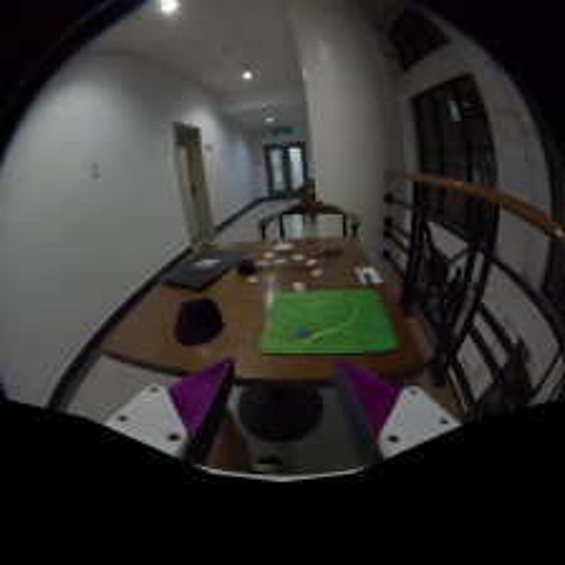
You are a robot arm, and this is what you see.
[INFO] measured distance the black laptop @ 200,268 to the point at 286,303: 36.9 centimetres
[INFO] the point at 419,372 range from camera: 30.2 centimetres
[INFO] closer one (the wooden desk @ 240,324, the point at 268,412): the wooden desk @ 240,324
[INFO] Distance (the point at 248,404, the point at 200,364): 77.1 centimetres
